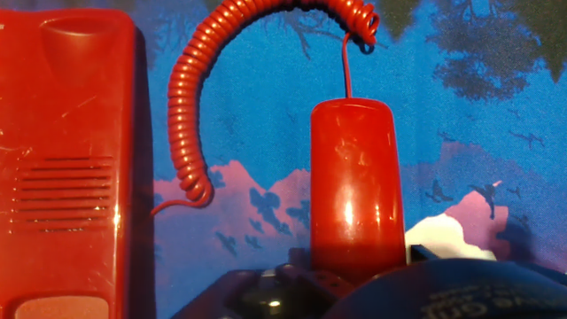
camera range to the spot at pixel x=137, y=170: 8.9 inches
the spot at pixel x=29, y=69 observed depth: 8.0 inches
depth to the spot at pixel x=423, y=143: 9.3 inches
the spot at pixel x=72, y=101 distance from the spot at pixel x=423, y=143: 7.6 inches
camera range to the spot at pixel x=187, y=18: 9.3 inches
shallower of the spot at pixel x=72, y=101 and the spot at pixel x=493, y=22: the spot at pixel x=72, y=101
